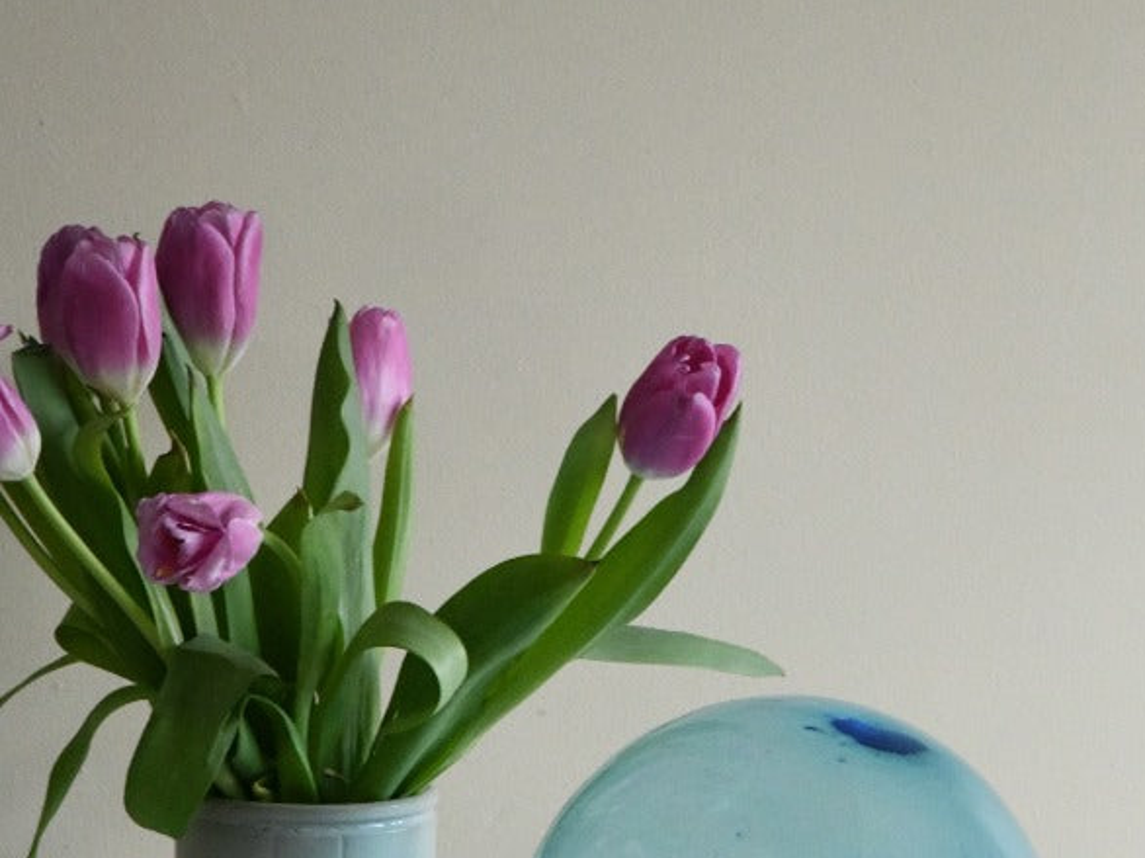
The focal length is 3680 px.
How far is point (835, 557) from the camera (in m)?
2.026
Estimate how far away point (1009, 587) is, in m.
2.055
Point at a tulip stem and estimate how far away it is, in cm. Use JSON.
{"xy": [86, 559], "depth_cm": 168.0}
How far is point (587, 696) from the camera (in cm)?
199.5
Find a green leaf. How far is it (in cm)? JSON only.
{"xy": [618, 581], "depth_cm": 174.4}
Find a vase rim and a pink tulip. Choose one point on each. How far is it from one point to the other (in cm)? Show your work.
Vase rim: at (315, 812), depth ≈ 169.5 cm
Pink tulip: at (102, 309), depth ≈ 164.2 cm
Gap across the image ≈ 24.6 cm
Depth gap = 169.5 - 164.2 = 5.3 cm
Straight-line distance = √(gap across the image² + depth gap²) = √(24.6² + 5.3²) = 25.2 cm
